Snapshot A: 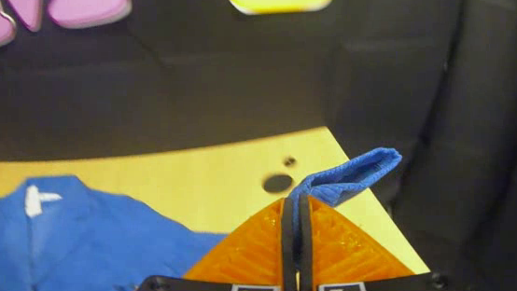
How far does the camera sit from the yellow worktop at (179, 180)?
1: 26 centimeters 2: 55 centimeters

2

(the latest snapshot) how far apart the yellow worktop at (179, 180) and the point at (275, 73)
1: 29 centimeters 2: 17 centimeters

1

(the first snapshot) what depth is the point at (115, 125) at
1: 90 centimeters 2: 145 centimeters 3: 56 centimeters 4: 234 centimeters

3

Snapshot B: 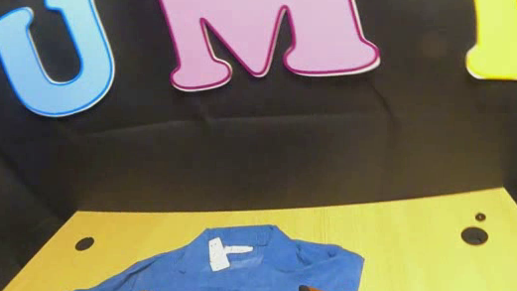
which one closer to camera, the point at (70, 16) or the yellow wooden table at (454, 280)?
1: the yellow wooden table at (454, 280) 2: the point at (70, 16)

1

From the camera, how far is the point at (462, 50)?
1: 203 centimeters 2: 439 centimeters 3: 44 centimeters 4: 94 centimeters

3

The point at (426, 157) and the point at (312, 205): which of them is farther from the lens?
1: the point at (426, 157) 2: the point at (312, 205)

2

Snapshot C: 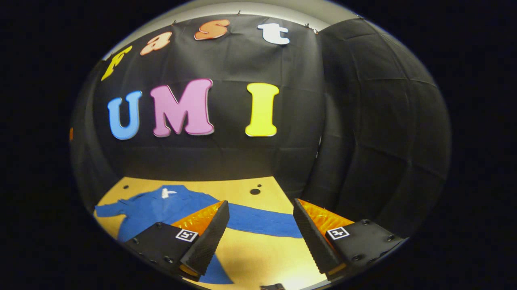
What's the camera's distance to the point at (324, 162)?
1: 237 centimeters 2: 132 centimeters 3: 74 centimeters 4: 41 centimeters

3

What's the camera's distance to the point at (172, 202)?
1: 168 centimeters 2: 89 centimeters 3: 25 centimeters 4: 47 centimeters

4

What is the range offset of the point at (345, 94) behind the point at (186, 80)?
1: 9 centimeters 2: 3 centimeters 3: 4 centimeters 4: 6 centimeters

1

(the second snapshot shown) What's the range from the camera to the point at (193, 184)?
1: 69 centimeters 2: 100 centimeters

1

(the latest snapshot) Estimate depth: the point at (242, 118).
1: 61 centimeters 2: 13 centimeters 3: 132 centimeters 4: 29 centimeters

1

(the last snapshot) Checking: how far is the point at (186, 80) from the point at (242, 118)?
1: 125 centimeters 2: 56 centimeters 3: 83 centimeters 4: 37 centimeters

4

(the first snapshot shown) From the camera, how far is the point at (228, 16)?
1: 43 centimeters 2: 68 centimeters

1

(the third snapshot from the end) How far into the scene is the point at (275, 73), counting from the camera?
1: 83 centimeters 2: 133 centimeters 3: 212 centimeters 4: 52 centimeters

4

